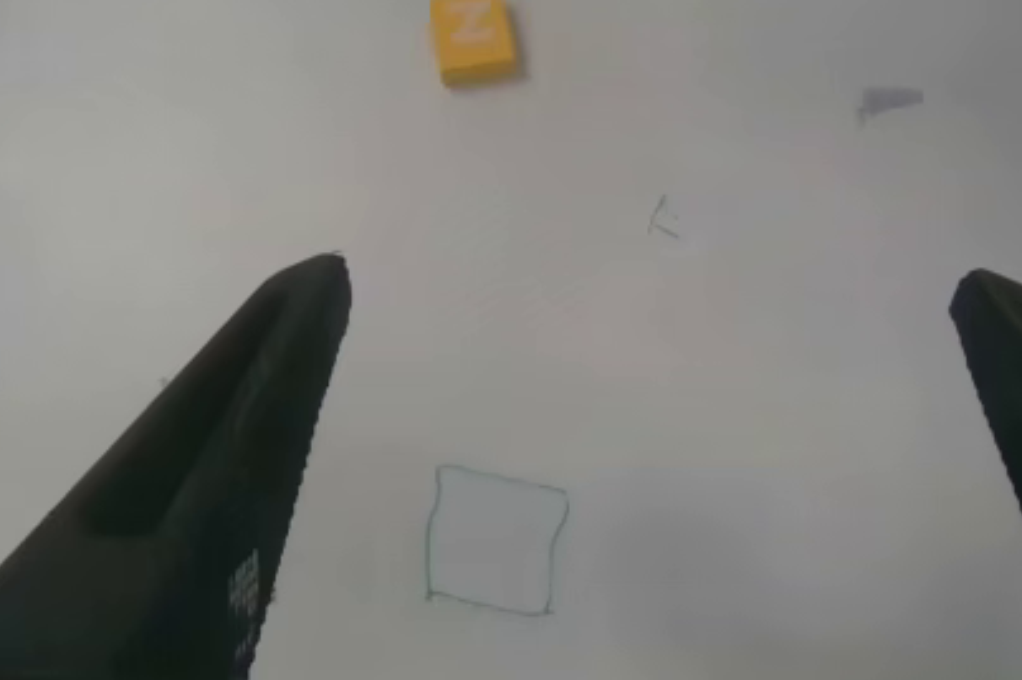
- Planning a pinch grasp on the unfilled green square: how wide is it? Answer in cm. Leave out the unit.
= 4.7
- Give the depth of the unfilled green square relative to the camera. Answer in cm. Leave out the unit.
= 30.5
